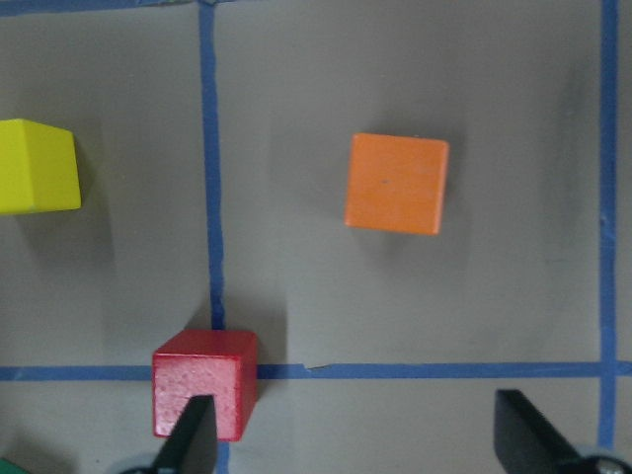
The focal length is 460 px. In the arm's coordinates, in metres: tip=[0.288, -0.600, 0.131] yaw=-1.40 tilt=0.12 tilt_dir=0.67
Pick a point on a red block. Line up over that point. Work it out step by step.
Red block: at (202, 360)
Spot straight below the gripper: (349, 325)
Offset right in the picture ≈ -0.080 m
Offset up in the picture ≈ -0.010 m
Picture right, in the arm's axes = (cos(yaw), sin(yaw)) = (cos(-1.40), sin(-1.40)) = (0.170, -0.985)
Picture up, in the arm's axes = (-sin(yaw), cos(yaw)) = (0.985, 0.170)
Move = offset right × picture right + offset up × picture up = -0.080 × (0.170, -0.985) + (-0.010) × (0.985, 0.170) = (-0.023, 0.077) m
Goal = tip + move = (0.288, -0.600) + (-0.023, 0.077) = (0.265, -0.523) m
Distance to move = √((-0.023)² + 0.077²) = 0.080 m
Lined up to begin with (within 0.02 m)? 0.080 ≥ 0.02, so no
